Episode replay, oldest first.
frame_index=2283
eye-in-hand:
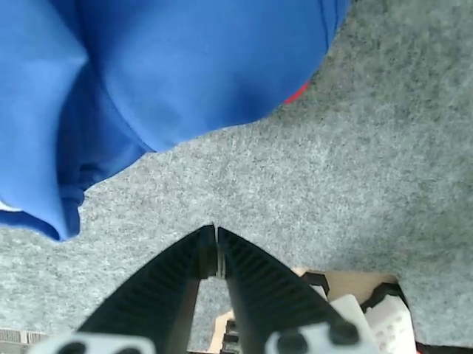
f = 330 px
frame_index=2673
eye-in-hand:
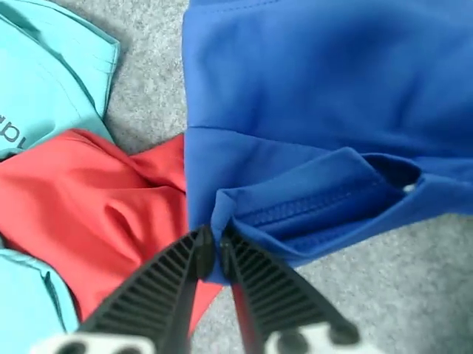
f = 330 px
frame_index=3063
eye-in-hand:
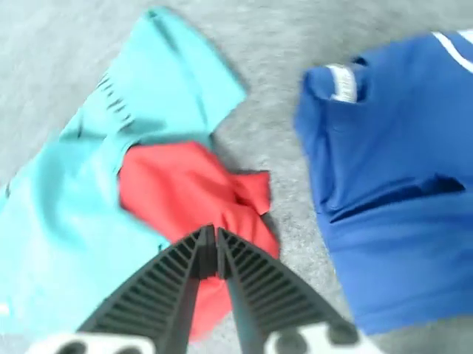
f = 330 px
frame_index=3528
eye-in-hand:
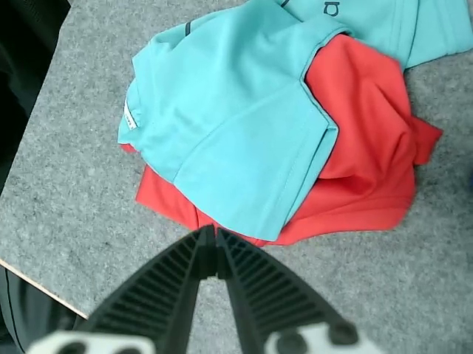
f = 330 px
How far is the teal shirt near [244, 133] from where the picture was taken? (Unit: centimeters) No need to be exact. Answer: Approximately 24 cm
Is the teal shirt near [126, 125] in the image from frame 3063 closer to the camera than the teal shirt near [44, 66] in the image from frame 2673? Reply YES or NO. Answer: NO
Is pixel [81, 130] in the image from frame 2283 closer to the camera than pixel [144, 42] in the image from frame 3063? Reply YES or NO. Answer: YES
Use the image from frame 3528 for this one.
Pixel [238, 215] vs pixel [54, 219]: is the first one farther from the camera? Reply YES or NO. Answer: NO
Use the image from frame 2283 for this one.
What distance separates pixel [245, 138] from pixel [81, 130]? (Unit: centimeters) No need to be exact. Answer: Approximately 9 cm
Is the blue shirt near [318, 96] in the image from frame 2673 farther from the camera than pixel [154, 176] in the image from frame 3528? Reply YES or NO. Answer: NO
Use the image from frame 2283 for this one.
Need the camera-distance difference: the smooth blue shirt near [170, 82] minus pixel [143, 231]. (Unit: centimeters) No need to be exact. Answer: Approximately -9 cm
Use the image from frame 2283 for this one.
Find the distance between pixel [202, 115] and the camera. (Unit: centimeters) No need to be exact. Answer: Approximately 13 cm
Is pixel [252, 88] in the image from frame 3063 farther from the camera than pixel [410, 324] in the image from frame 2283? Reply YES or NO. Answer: YES
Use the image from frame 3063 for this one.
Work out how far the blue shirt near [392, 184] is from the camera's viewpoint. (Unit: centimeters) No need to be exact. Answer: Approximately 25 cm
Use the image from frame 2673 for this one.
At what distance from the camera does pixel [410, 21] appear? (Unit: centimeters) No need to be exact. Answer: Approximately 15 cm
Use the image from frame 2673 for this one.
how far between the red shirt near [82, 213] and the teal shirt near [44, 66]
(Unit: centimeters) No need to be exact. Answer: Approximately 12 cm
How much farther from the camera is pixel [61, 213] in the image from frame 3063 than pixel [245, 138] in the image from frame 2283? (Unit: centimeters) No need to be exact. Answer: 7 cm
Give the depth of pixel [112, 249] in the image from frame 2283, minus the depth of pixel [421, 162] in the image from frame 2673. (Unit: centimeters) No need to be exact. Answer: 5 cm
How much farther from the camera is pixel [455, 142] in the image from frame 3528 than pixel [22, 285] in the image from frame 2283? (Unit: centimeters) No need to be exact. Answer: 4 cm
